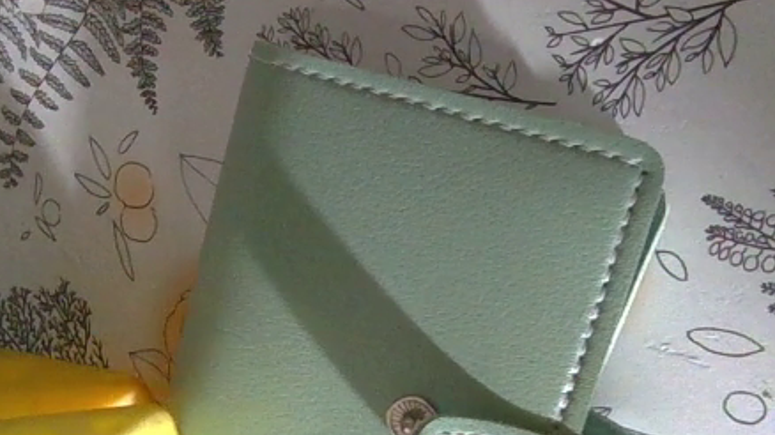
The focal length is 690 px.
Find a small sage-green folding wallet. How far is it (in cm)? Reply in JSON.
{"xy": [422, 262], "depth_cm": 10.7}
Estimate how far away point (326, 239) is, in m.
0.113
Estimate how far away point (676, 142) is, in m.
0.112
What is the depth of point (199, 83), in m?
0.141
